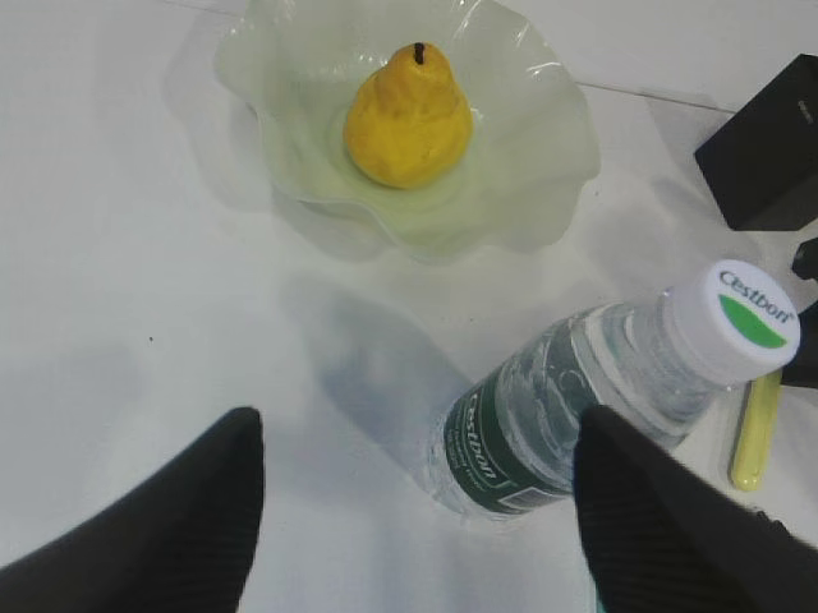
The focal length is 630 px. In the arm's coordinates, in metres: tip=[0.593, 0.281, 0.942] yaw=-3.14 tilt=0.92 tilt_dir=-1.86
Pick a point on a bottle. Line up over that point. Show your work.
Bottle: at (655, 360)
Where the gripper would land: (264, 550)
Error right in the picture: about 0.083 m
Error up in the picture: about 0.041 m
Picture right, in the arm's axes = (cos(yaw), sin(yaw)) = (cos(-3.14), sin(-3.14)) = (-1.000, -0.002)
Picture up, in the arm's axes = (-sin(yaw), cos(yaw)) = (0.002, -1.000)
Move = error right * picture right + error up * picture up = 0.083 * (-1.000, -0.002) + 0.041 * (0.002, -1.000) = (-0.083, -0.041) m
Target = tip + move = (0.593, 0.281) + (-0.083, -0.041) = (0.510, 0.240) m
Length of the move = sqrt((-0.083)^2 + (-0.041)^2) = 0.093 m
Lined up to begin with (within 0.02 m)? 0.093 >= 0.02, so no
